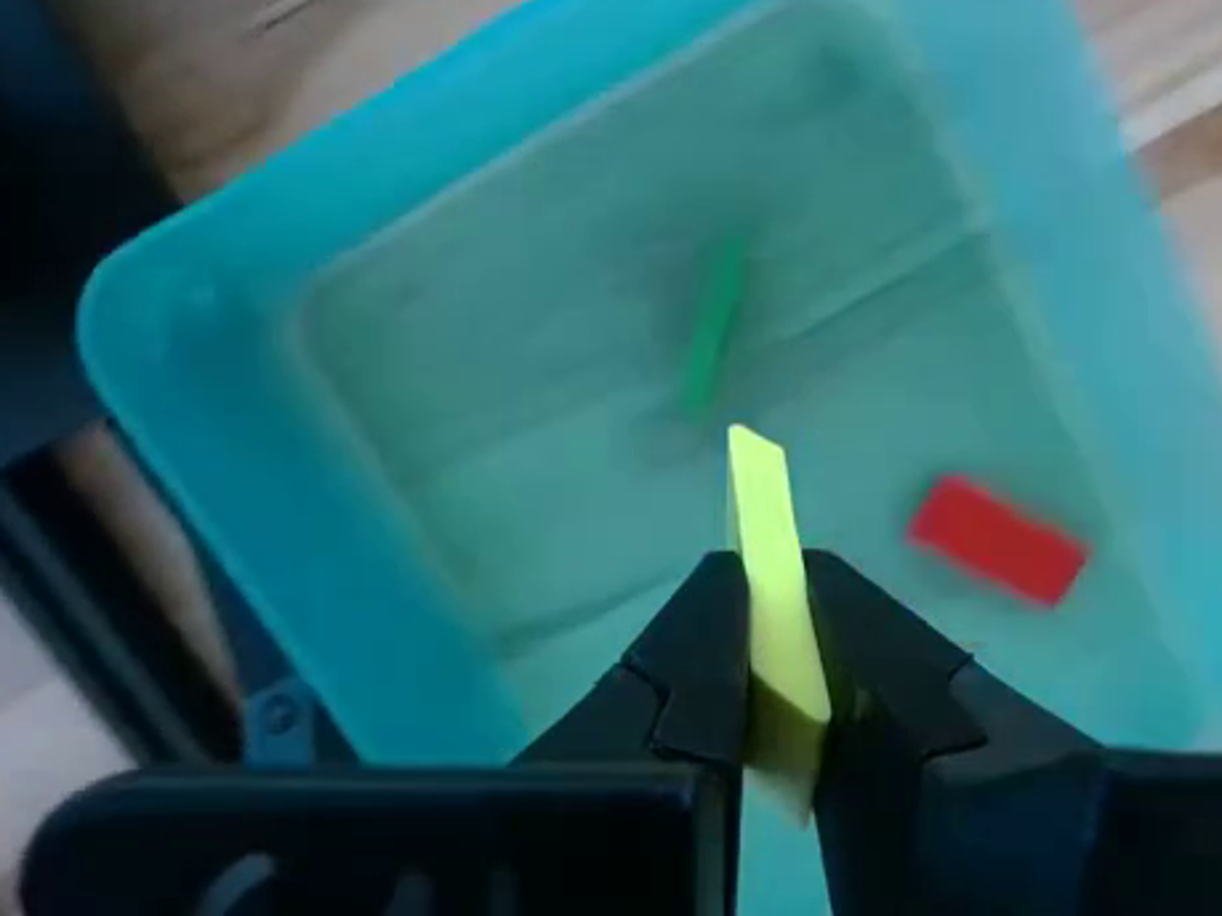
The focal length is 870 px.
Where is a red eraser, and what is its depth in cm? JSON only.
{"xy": [1002, 539], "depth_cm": 23.3}
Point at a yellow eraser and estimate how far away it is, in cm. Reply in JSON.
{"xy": [760, 533], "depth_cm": 10.3}
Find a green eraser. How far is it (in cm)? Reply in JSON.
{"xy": [706, 334], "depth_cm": 22.5}
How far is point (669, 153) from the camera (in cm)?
21.7
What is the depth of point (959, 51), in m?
0.211
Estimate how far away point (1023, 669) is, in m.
0.247
